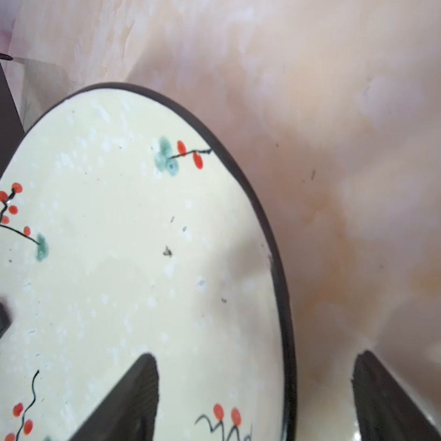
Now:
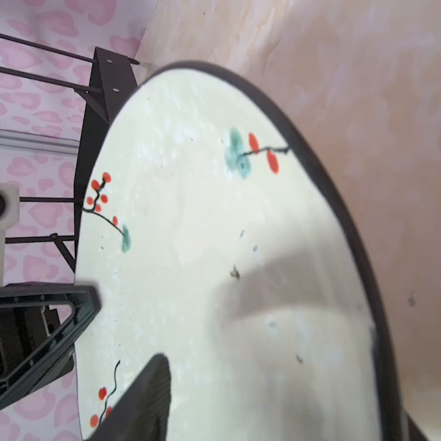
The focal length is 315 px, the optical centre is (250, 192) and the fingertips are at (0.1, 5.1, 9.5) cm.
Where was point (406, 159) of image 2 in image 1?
[241, 134]
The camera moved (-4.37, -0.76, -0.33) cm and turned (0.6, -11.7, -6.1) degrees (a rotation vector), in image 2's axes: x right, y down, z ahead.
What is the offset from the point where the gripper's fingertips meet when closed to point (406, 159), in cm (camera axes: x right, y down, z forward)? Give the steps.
Match in image 1: (241, 134)
Lens distortion: small
Without the rotation = (241, 134) rotated by (-0.6, 11.7, 6.1) degrees = (312, 139)
Shift in x = 312 - 406 = -94 px
Pixels from centre = 312 - 250 = 62 px
Depth = (focal length × move right - pixels from centre × move ahead) / shift = (315 × (-4.37) - 62 × (-0.33)) / (-94) = (-1376.55 - (-20.46)) / (-94) = -1356.09 / (-94) = 14.4 cm
Right of the camera = (x - centre x) × depth / focal length = (406 - 250) × 14.4 / 315 = 7.1 cm
Down from the camera = (y - centre y) × depth / focal length = (159 - 192) × 14.4 / 315 = -1.5 cm
From the fingertips = (right, down, depth) - fingertips = (7.1, -1.5, 14.4) - (0.1, 5.1, 9.5) = (7.0, -6.6, 4.9) cm
Between the fingers? no
